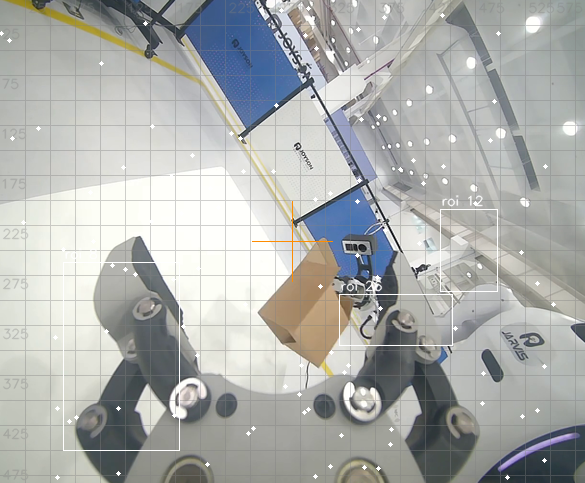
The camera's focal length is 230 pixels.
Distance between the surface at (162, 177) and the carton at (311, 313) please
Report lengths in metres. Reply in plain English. Around 0.46 metres.
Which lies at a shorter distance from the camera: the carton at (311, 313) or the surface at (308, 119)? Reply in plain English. The carton at (311, 313) sits closer.
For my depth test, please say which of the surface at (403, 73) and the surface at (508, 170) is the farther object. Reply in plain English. The surface at (403, 73) lies farther out.
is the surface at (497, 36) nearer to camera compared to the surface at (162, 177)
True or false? False.
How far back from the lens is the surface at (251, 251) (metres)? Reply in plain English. Around 0.74 metres.
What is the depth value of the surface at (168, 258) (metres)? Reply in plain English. Roughly 0.43 metres.
